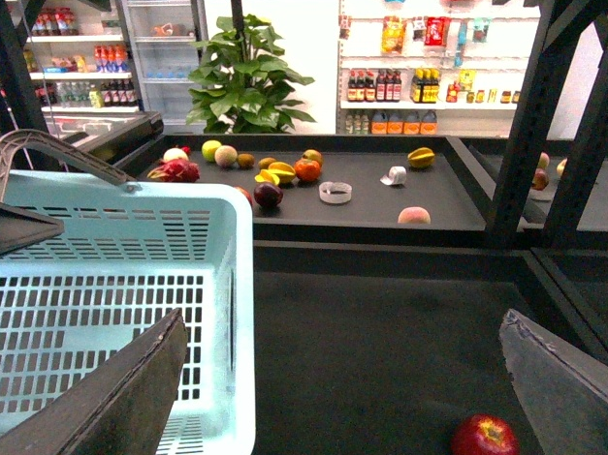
Find the distance between the starfruit at (421, 156) and the camera. Give it in centimetres.
Roughly 131.2 centimeters.
Seen from the camera, which is farther off, the raised back shelf at (361, 202) or the basket at (119, 276)?
The raised back shelf.
Where along the depth axis is the red apple at (486, 439), counting from the camera? Give it in centimetres.
Roughly 44.5 centimeters.
How far is the tape roll at (334, 194) from me, looking through this camera? Give it in centimetres.
Roughly 114.0 centimeters.
Quick one: depth of the surface at (560, 348)? Give it in centimetres.
Roughly 8.1 centimeters.
Is the gap between the camera and the surface at (299, 415) smaller than 100 centimeters?
Yes.
Is it the surface at (133, 139) or the surface at (565, 21) that's farther from the camera?
The surface at (133, 139).
What depth does the camera see the surface at (226, 248) at? Give it in centimetres.
Roughly 49.0 centimeters.
